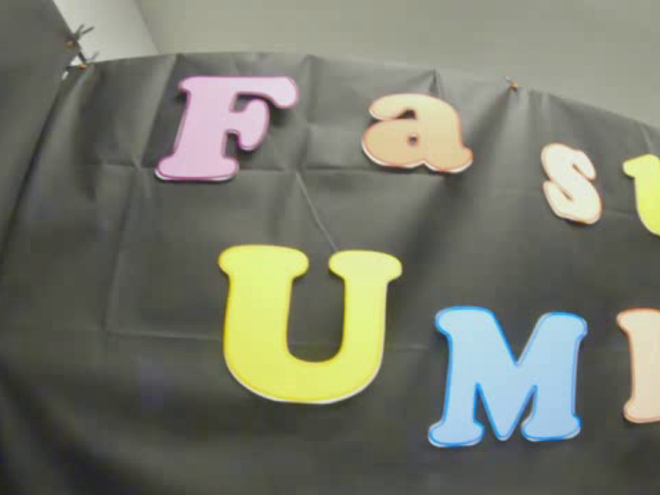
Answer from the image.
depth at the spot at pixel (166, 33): 2356 mm
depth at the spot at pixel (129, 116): 999 mm
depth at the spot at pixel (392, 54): 2308 mm
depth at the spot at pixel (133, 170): 935 mm
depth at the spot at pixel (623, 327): 886 mm
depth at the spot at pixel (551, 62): 2032 mm
